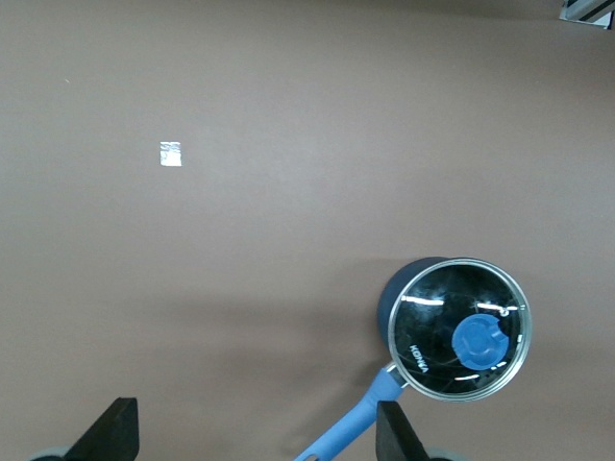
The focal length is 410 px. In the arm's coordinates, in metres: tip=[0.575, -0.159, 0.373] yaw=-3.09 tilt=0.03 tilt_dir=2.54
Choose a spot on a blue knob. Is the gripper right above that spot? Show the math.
Blue knob: at (480, 343)
Spot straight below the gripper: (270, 271)
Offset right in the image ≈ 0.224 m
Offset up in the image ≈ -0.066 m
Image right, in the arm's axes = (cos(yaw), sin(yaw)) = (cos(-3.09), sin(-3.09)) = (-0.999, -0.052)
Image up, in the arm's axes = (-sin(yaw), cos(yaw)) = (0.052, -0.999)
Move = offset right × image right + offset up × image up = 0.224 × (-0.999, -0.052) + (-0.066) × (0.052, -0.999) = (-0.227, 0.054) m
Goal = tip + move = (0.575, -0.159) + (-0.227, 0.054) = (0.348, -0.105) m
Distance to move = √((-0.227)² + 0.054²) = 0.233 m
Lined up (within 0.02 m)? 0.233 ≥ 0.02, so no
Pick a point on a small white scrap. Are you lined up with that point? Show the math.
Small white scrap: at (171, 150)
Spot straight below the gripper: (270, 271)
Offset right in the image ≈ -0.127 m
Offset up in the image ≈ 0.162 m
Image right, in the arm's axes = (cos(yaw), sin(yaw)) = (cos(-3.09), sin(-3.09)) = (-0.999, -0.052)
Image up, in the arm's axes = (-sin(yaw), cos(yaw)) = (0.052, -0.999)
Move = offset right × image right + offset up × image up = -0.127 × (-0.999, -0.052) + 0.162 × (0.052, -0.999) = (0.135, -0.155) m
Goal = tip + move = (0.575, -0.159) + (0.135, -0.155) = (0.710, -0.314) m
Distance to move = √(0.135² + (-0.155)²) = 0.206 m
Lined up (within 0.02 m)? 0.206 ≥ 0.02, so no
